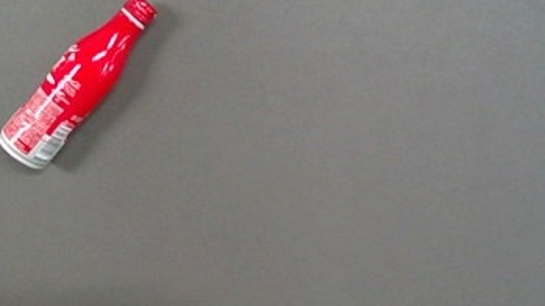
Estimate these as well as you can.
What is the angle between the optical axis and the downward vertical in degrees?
6 deg

